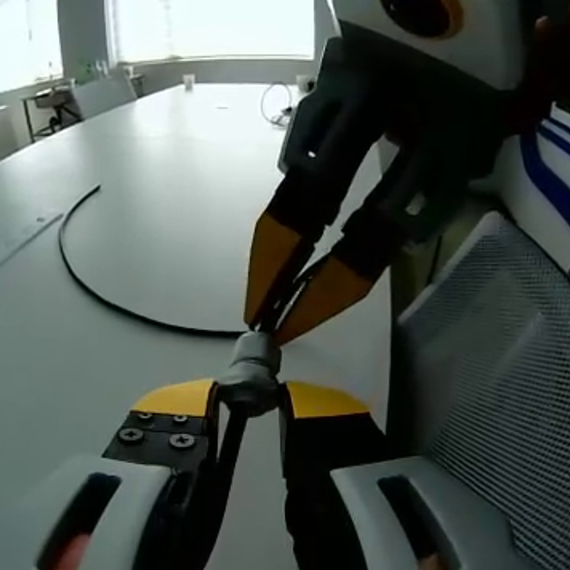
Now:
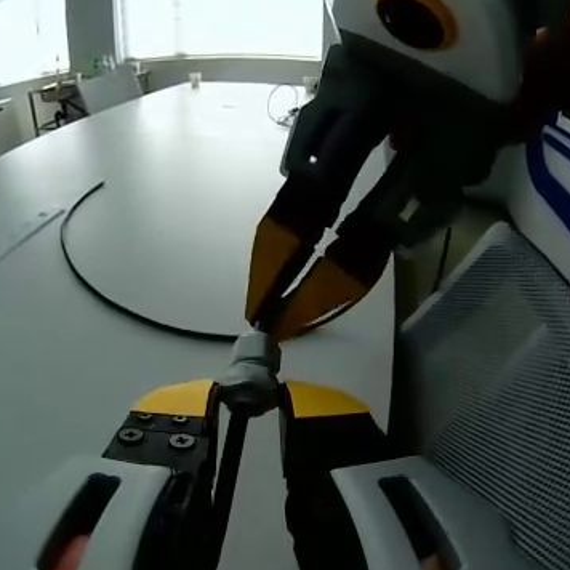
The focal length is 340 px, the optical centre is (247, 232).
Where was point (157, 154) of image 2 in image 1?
[152, 157]
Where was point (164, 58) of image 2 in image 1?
[157, 61]
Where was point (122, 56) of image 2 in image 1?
[115, 60]
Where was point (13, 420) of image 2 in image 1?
[17, 422]
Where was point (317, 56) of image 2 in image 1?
[310, 55]
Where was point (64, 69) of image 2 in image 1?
[58, 75]
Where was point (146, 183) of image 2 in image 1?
[142, 185]
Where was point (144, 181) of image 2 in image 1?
[140, 184]
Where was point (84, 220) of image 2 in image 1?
[81, 224]
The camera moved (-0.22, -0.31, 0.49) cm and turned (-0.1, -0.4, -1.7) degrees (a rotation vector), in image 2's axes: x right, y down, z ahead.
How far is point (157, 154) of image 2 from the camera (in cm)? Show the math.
Match in image 1: (152, 157)
Lens distortion: small
Corrected for the turn = (152, 157) rotated by (0.1, 0.4, 1.7) degrees = (157, 154)
Parallax in x = 157 - 157 = 0 px, too small to triangulate
Estimated depth: about 81.6 cm
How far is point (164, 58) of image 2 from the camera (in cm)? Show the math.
Match in image 1: (157, 61)
Lens distortion: too large to triangulate
Estimated depth: about 248.9 cm
